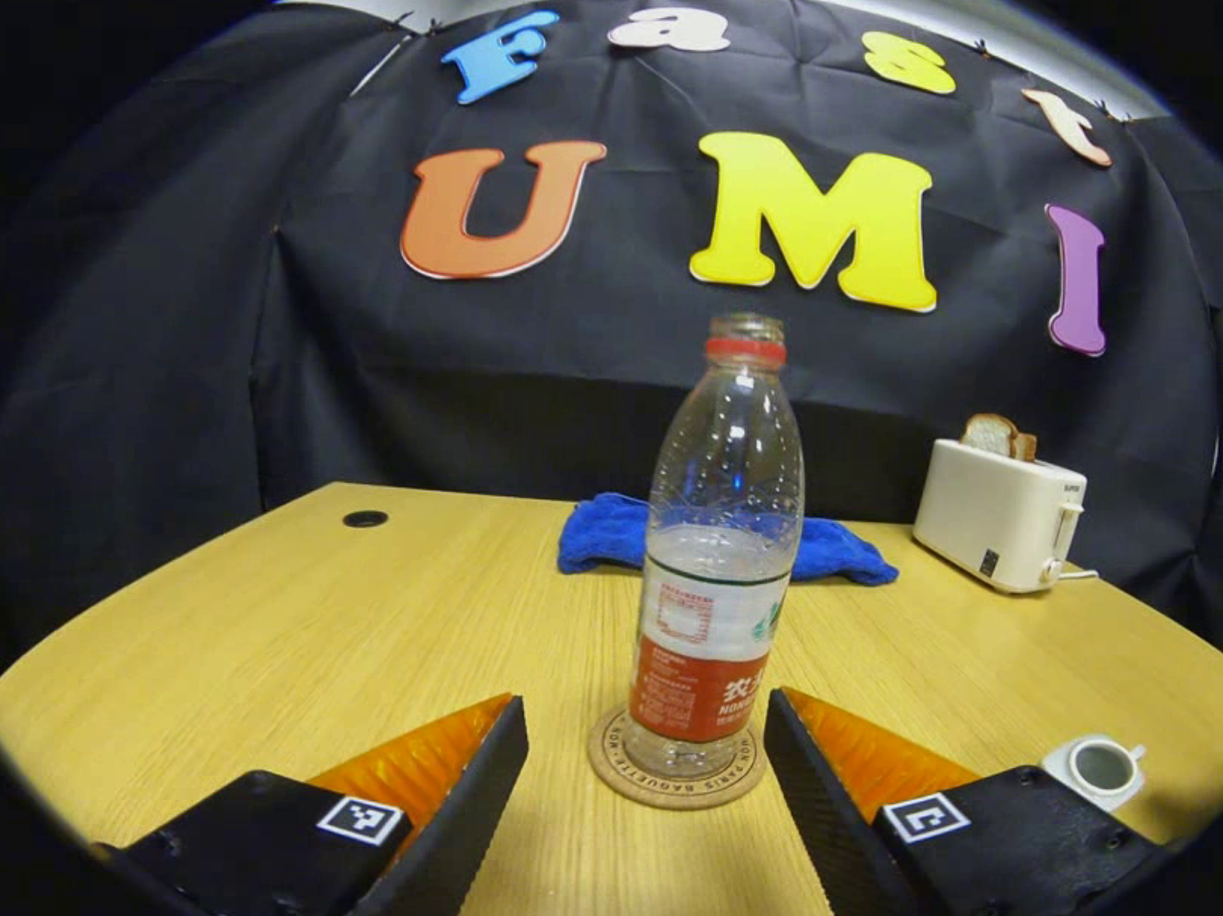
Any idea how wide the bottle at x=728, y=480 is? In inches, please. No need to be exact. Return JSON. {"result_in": 2}
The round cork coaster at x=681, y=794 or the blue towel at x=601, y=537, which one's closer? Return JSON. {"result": "round cork coaster"}
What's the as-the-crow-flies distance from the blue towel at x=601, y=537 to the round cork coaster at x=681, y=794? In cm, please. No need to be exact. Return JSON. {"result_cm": 31}
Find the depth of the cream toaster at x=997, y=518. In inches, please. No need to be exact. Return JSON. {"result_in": 16}
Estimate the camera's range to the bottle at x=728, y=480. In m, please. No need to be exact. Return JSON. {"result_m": 0.15}
